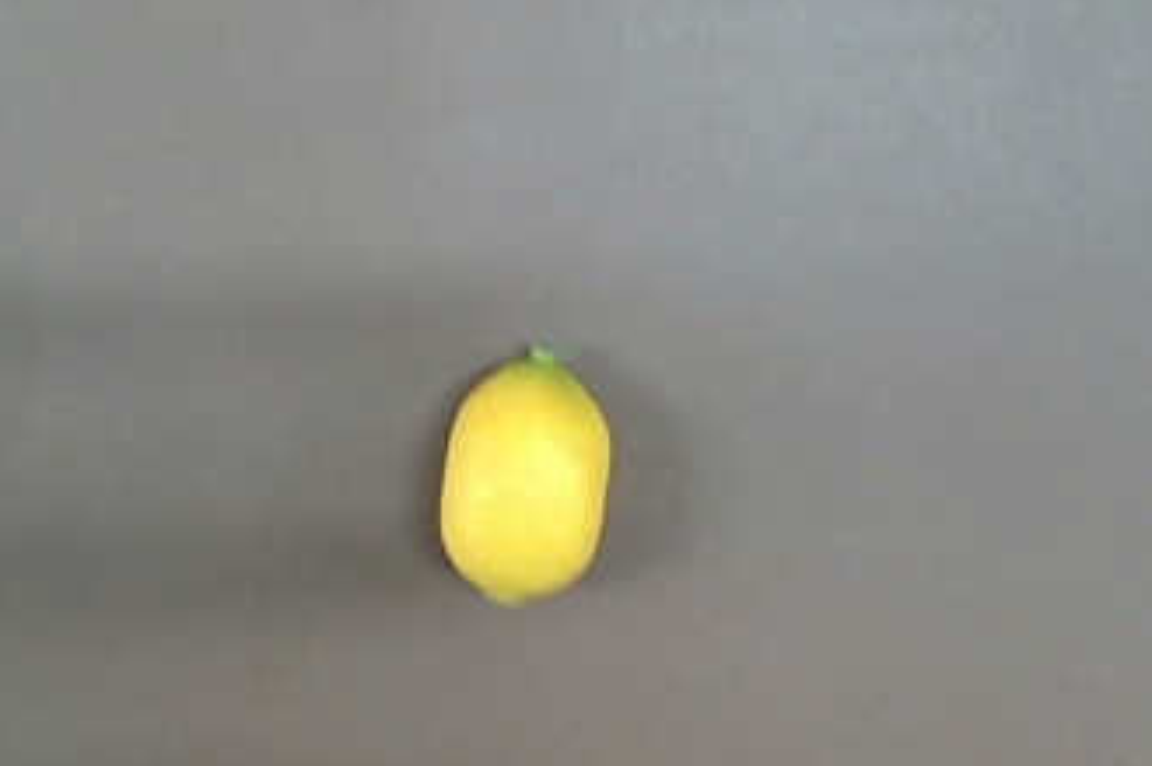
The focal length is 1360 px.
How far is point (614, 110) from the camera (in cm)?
50.2
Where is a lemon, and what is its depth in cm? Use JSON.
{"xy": [526, 456], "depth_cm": 46.3}
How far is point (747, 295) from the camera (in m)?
0.516
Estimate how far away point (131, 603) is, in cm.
54.6
